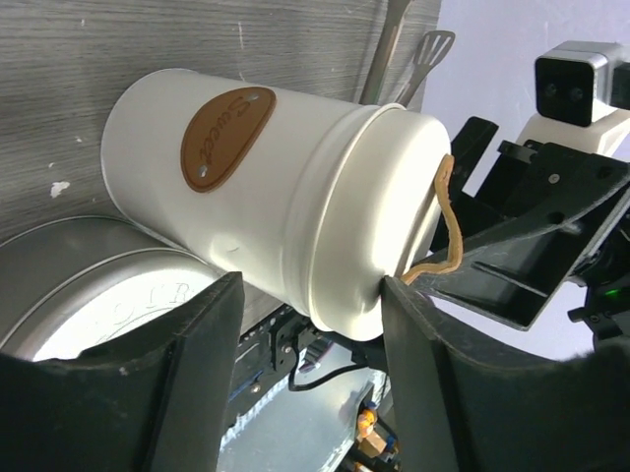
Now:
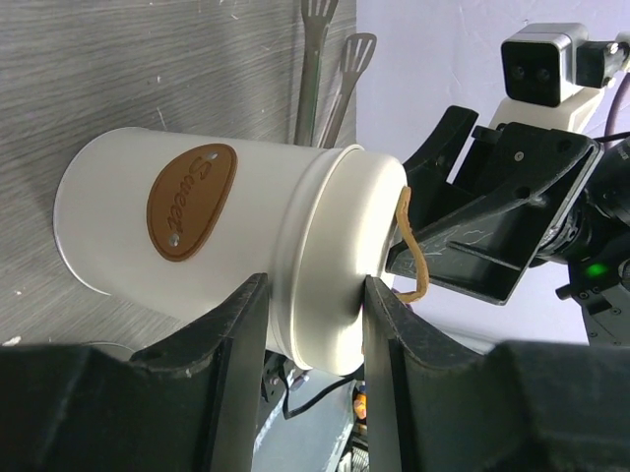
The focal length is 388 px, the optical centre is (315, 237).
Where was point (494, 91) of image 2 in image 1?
hidden
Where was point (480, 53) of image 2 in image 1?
hidden
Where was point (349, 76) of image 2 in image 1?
[421, 68]
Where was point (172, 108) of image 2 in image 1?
[251, 29]
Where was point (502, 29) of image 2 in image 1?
hidden
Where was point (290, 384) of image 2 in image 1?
[300, 365]
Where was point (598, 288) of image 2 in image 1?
moved
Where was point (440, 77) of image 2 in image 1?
[512, 90]
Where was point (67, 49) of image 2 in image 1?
out of view
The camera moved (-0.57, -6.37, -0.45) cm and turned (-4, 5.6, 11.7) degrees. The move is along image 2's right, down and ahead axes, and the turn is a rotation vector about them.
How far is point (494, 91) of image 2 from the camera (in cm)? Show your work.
In image 1: hidden, so can't triangulate
Depth: about 54.0 cm
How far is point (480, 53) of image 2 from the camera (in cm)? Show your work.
In image 1: hidden, so can't triangulate
Depth: about 52.1 cm
